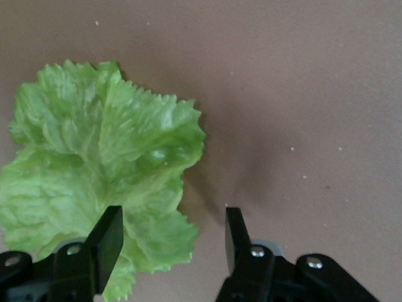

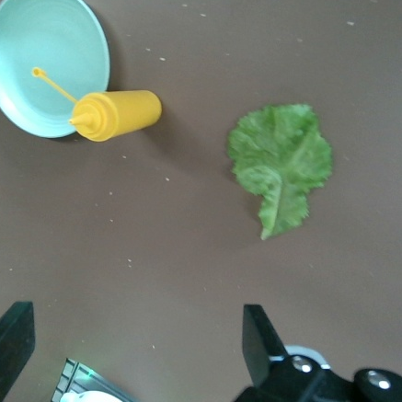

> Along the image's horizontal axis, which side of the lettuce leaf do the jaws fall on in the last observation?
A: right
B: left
B
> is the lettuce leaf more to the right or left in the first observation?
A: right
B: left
B
